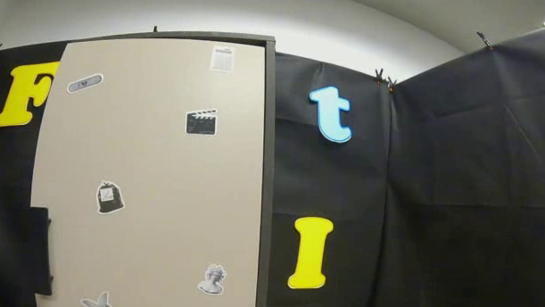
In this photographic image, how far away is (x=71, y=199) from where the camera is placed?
22.9cm

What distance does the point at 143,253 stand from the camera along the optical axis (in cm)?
24.4

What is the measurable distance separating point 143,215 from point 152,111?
0.126m

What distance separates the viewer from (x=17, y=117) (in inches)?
25.05

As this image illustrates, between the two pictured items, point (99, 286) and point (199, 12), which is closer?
point (99, 286)

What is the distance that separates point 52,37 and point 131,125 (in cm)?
96.5

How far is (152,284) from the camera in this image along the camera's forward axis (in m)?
0.239

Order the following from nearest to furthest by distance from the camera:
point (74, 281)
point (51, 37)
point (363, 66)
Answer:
point (74, 281), point (51, 37), point (363, 66)

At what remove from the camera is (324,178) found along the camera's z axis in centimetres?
106.1

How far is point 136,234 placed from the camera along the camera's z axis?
246 mm

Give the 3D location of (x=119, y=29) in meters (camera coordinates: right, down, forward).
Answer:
(-0.550, -0.582, 0.902)

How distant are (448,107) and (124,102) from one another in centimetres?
104.2

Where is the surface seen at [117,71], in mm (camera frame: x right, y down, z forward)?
(-169, -115, 281)

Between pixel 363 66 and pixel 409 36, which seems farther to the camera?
pixel 409 36

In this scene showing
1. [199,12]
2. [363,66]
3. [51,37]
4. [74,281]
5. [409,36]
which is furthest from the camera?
[409,36]

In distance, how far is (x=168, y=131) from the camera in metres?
0.286

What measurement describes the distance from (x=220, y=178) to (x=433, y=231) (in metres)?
0.879

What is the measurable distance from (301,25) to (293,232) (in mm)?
1142

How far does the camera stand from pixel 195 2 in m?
1.100

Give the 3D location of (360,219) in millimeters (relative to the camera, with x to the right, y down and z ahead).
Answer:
(359, 285, 1073)

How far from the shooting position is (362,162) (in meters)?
1.144

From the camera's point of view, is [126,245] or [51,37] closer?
[126,245]

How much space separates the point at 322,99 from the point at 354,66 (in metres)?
0.410
